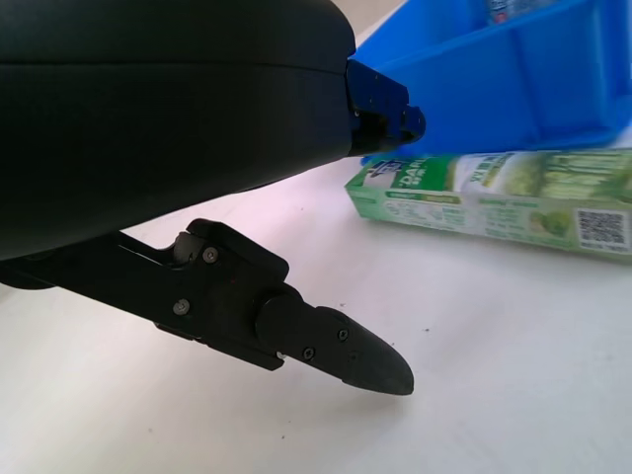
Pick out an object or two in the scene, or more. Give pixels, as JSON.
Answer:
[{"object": "tray", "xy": [513, 89]}, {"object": "box", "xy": [513, 197]}]

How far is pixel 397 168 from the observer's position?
0.20 meters

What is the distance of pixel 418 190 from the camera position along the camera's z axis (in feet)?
0.58

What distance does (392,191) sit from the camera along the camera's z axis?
188mm
